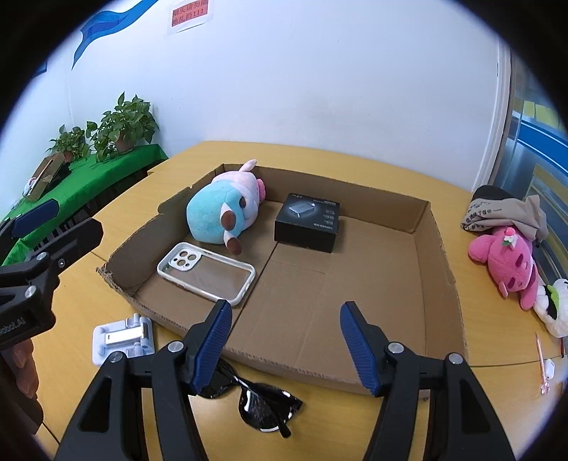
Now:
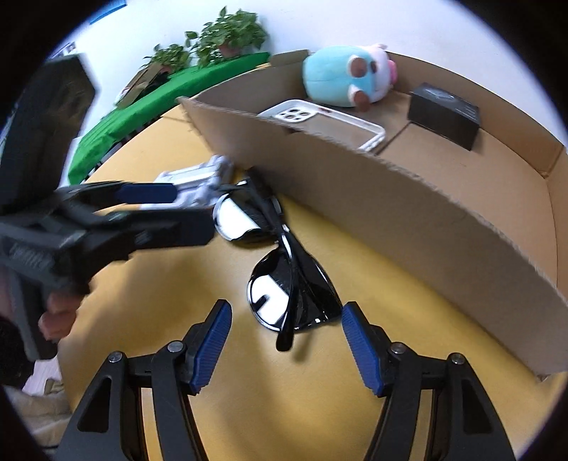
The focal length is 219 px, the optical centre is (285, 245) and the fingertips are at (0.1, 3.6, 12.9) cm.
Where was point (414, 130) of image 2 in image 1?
[281, 250]
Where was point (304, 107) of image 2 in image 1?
[191, 250]
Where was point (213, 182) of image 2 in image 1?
[144, 343]
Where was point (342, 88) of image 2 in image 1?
[217, 235]
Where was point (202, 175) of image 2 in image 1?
[133, 334]
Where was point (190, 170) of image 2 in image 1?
[120, 328]
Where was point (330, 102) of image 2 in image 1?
[211, 243]
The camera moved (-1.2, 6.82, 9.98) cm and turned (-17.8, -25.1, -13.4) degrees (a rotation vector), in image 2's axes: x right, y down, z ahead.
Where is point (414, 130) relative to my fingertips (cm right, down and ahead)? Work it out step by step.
In image 1: (281, 250)
Lens distortion: too large to triangulate
Estimated depth: about 21.6 cm
Right of the camera: about 16.6 cm
Down from the camera: about -14.8 cm
Offset = (right, down, depth) - fingertips = (16.6, -14.8, 21.6) - (0.1, 3.6, 12.9) = (16.5, -18.4, 8.7) cm
Would the fingertips close on that exact spot? no
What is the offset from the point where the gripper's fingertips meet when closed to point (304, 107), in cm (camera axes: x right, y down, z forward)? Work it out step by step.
In image 1: (191, 250)
Lens distortion: too large to triangulate
Estimated depth: about 25.9 cm
Right of the camera: about 2.6 cm
Down from the camera: about -19.1 cm
Offset = (right, down, depth) - fingertips = (2.6, -19.1, 25.9) - (0.1, 3.6, 12.9) = (2.5, -22.7, 13.0) cm
Would the fingertips close on that exact spot? no
